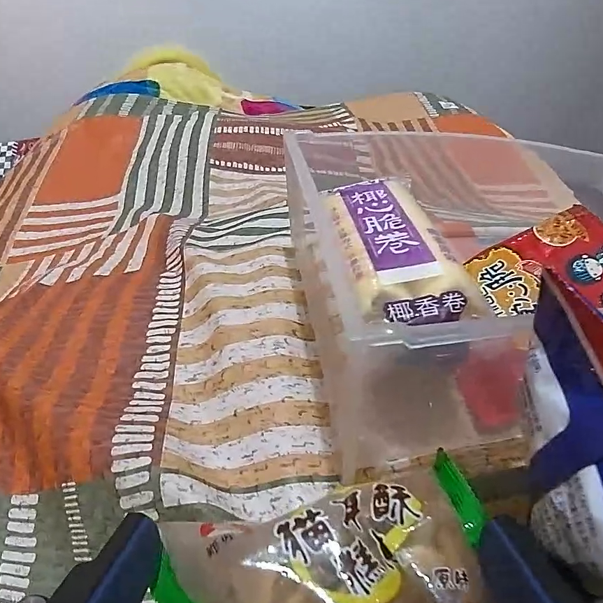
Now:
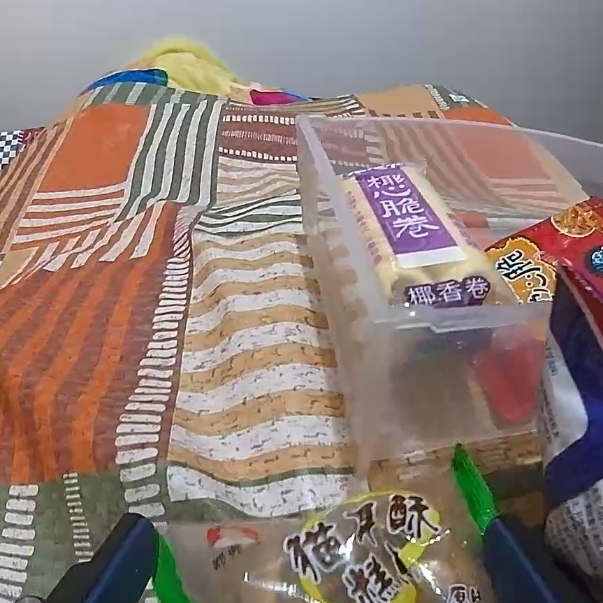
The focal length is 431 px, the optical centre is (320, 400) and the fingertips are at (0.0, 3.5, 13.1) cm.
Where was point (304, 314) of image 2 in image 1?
[292, 327]
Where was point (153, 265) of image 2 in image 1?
[146, 279]
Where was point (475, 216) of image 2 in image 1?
[461, 225]
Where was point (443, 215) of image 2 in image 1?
[423, 230]
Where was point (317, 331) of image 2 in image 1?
[304, 343]
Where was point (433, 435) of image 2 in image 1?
[416, 443]
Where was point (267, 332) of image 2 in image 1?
[256, 346]
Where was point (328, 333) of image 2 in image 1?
[314, 345]
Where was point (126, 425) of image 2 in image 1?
[121, 435]
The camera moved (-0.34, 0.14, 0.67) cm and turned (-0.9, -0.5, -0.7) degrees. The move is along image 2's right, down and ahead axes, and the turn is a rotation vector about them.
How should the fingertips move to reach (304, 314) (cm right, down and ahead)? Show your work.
Match in image 1: (292, 327)
Lens distortion: small
Without the rotation = (292, 327) rotated by (0.9, 0.5, 0.7) degrees = (297, 320)
Parallax in x = 297 − 304 = -7 px, too small to triangulate
Depth ≈ 18.9 cm
Right of the camera = (x − centre x) × depth / focal length = (304 − 320) × 18.9 / 431 = -0.7 cm
Down from the camera = (y − centre y) × depth / focal length = (314 − 400) × 18.9 / 431 = -3.8 cm
Offset = (right, down, depth) − fingertips = (-0.7, -3.8, 18.9) − (0.0, 3.5, 13.1) = (-0.7, -7.3, 5.8) cm
Is that point where the fingertips would close? no
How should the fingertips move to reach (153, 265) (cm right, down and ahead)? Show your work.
Match in image 1: (146, 279)
Lens distortion: too large to triangulate
Depth ≈ 24.2 cm
Right of the camera ≈ -10.3 cm
Down from the camera ≈ -8.3 cm
Offset = (right, down, depth) − fingertips = (-10.3, -8.3, 24.2) − (0.0, 3.5, 13.1) = (-10.3, -11.8, 11.1) cm
Is that point where the fingertips would close? no
